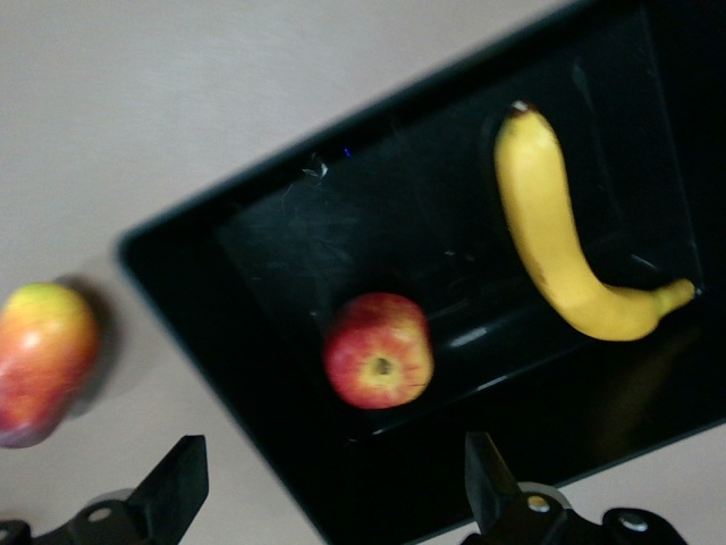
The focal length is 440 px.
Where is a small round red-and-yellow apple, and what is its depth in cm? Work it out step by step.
Pixel: (378, 350)
Endpoints: (367, 294), (386, 407)
Apparent size = √((386 − 367)² + (407 − 294)²) = 115 px
Real size ≈ 7.3 cm
Depth = focal length × real size ÷ apparent size = 440 × 7.3 ÷ 115 = 27.9 cm
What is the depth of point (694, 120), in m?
0.266
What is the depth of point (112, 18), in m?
0.253
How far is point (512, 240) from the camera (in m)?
0.307
